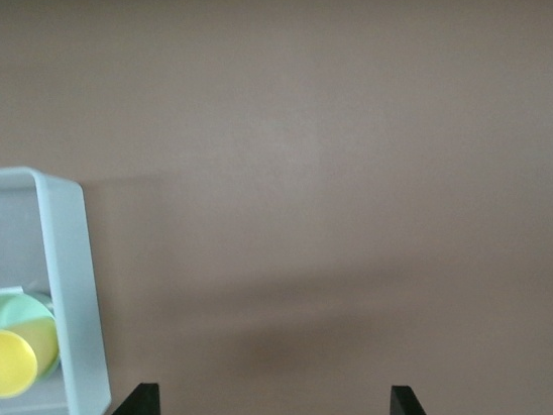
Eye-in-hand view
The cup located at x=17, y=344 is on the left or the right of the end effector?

left

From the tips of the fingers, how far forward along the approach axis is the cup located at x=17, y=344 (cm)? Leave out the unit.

27.1

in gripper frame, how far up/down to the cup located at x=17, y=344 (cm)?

7.7 down

